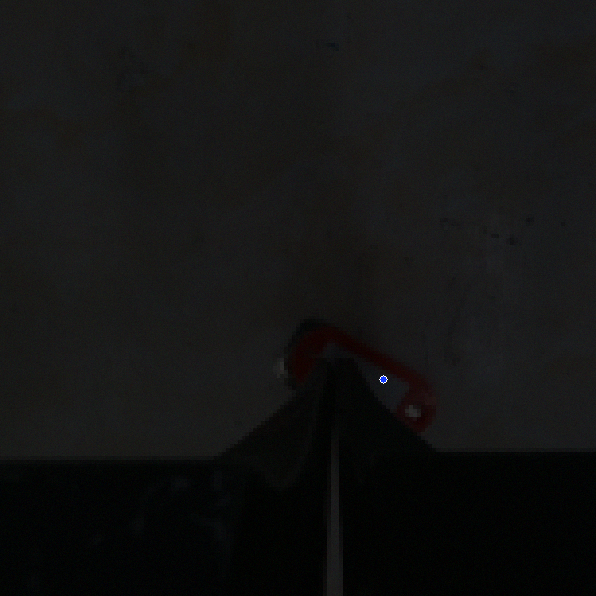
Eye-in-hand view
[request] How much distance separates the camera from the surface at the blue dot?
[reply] 15.4 cm
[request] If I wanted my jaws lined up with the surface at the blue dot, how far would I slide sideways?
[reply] 1.4 cm right
